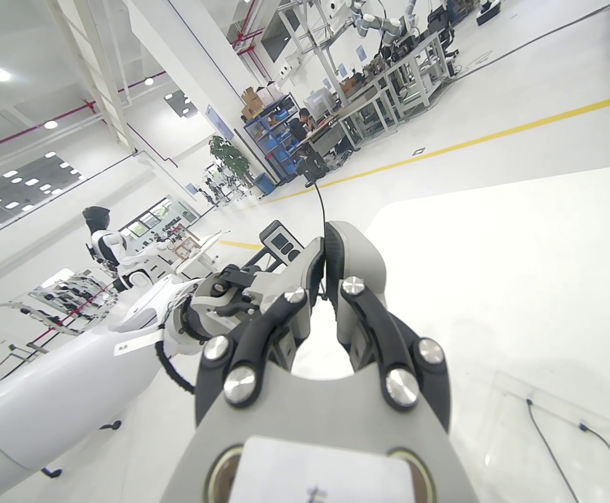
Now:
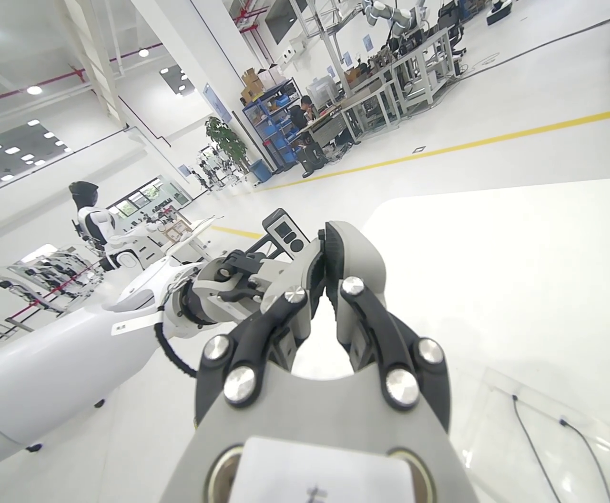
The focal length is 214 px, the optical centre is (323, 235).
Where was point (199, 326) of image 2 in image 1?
[200, 342]
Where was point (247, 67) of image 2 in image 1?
[246, 86]
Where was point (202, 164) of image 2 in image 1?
[208, 181]
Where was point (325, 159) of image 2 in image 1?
[326, 168]
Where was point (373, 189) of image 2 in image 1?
[376, 194]
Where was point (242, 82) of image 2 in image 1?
[242, 101]
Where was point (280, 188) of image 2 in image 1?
[284, 199]
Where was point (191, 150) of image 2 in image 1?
[197, 169]
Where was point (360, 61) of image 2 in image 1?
[355, 71]
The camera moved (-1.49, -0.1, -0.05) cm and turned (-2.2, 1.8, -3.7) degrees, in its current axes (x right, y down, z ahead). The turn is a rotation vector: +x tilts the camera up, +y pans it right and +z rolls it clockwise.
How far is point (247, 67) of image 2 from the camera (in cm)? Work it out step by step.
Match in image 1: (246, 86)
Lens distortion: small
Corrected for the turn = (246, 86) rotated by (2.2, -1.8, 3.7) degrees = (246, 67)
Shift in x = 246 - 247 = -1 px, too small to triangulate
Depth: about 436.3 cm
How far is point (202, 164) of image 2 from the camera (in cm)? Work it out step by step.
Match in image 1: (208, 181)
Lens distortion: small
Corrected for the turn = (208, 181) rotated by (2.2, -1.8, 3.7) degrees = (202, 163)
Shift in y = 163 - 164 = -1 px, too small to triangulate
Depth: about 583.4 cm
